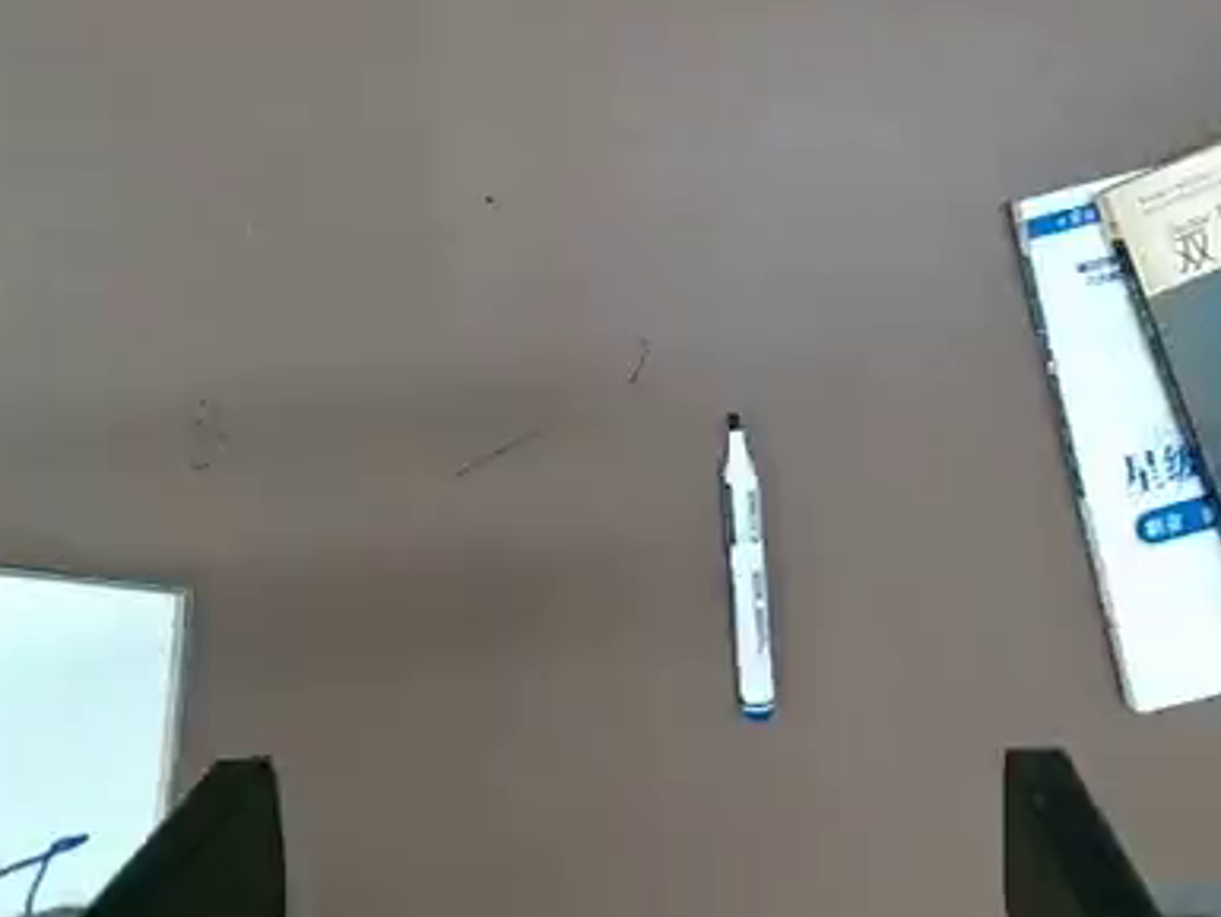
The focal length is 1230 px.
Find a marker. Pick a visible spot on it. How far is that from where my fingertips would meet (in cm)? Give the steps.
Where the fingertips would meet: pixel (653, 759), depth ≈ 15.6 cm
Marker: pixel (740, 480), depth ≈ 54.5 cm
Ahead = object depth − fingertip depth = 54.5 − 15.6 = 38.9 cm
Right of the fingertips ≈ 1.7 cm
Down from the fingertips ≈ 1.3 cm
Total distance = √(ahead² + right² + down²) = √(38.9² + 1.7² + 1.3²) = 39.0 cm
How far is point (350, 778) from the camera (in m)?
0.552
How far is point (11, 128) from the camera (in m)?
0.534
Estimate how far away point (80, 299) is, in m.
0.538
